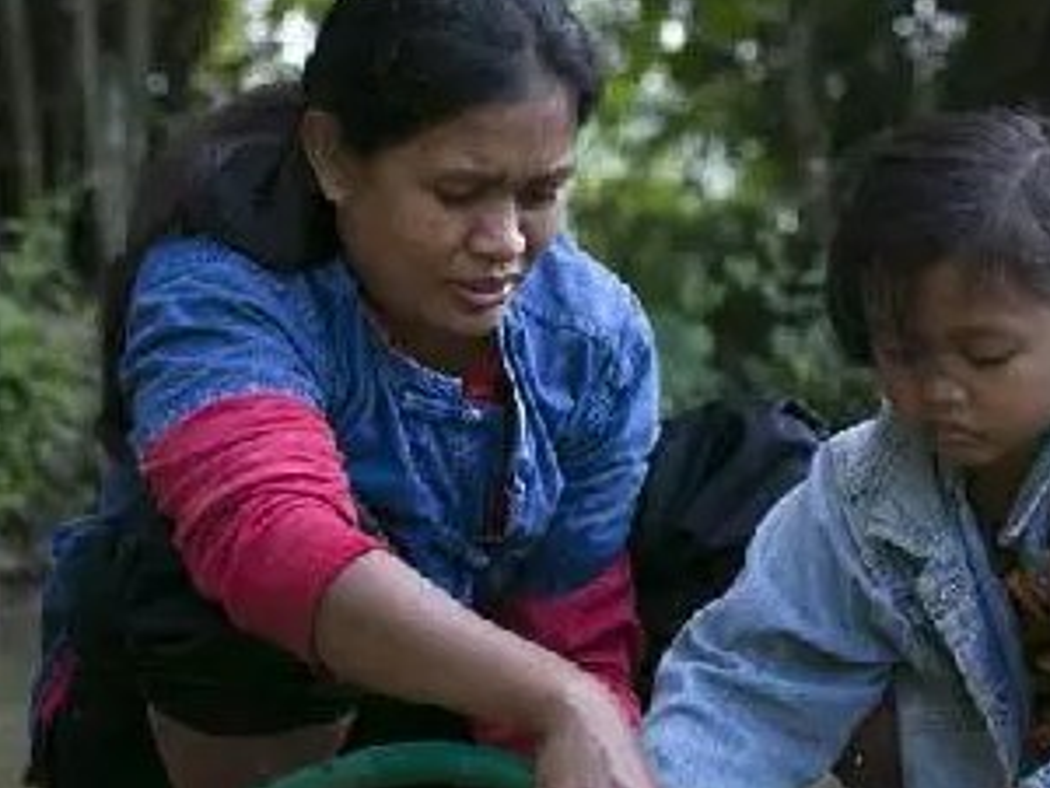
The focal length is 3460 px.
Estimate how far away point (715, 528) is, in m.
2.96
